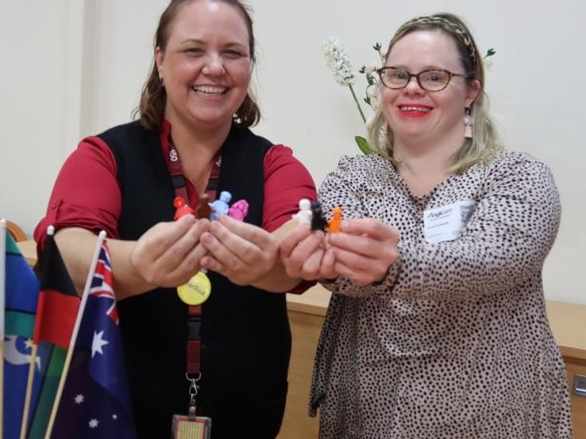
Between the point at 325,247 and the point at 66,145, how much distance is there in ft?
8.94

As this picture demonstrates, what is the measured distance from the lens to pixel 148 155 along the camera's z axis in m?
1.33

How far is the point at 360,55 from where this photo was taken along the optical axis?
2.80 metres

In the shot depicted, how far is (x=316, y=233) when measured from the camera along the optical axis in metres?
1.13

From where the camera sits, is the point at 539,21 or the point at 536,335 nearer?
the point at 536,335

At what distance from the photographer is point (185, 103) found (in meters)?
1.33

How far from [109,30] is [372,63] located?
4.91ft

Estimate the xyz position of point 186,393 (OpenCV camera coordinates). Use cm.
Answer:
(-22, 36, 129)

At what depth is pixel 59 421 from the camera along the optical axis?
1093 mm

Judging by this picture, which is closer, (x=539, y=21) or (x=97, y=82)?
(x=539, y=21)

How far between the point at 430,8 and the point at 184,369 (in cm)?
201

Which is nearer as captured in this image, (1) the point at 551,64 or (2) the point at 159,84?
(2) the point at 159,84

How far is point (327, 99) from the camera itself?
114 inches

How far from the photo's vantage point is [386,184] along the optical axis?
1404mm

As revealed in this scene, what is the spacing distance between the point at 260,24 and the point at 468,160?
191 cm

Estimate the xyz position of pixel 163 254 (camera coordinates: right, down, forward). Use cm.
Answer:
(-22, 6, 106)

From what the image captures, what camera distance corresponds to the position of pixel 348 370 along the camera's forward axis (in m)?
1.44

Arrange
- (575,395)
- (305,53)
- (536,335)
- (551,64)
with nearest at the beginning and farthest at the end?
(536,335), (575,395), (551,64), (305,53)

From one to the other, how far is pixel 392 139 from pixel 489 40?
1.28 meters

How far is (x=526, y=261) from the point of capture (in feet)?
3.91

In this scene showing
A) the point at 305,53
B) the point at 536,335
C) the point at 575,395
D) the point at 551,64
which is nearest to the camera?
the point at 536,335

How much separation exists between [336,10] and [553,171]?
1.19 meters

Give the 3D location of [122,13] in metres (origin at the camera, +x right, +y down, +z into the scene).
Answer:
(-0.92, -1.11, 3.30)
